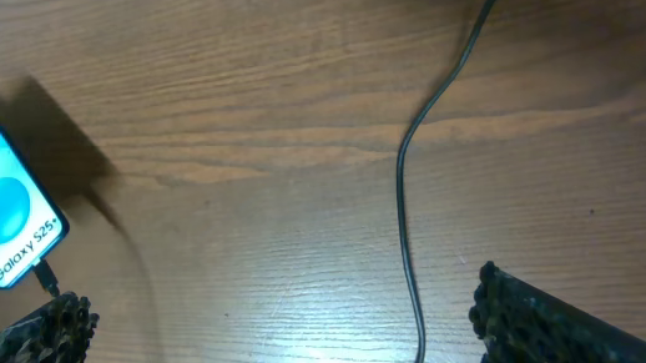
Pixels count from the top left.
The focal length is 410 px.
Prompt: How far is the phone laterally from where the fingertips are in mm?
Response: 203 mm left, approximately.

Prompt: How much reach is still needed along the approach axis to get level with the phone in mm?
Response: 201 mm ahead.

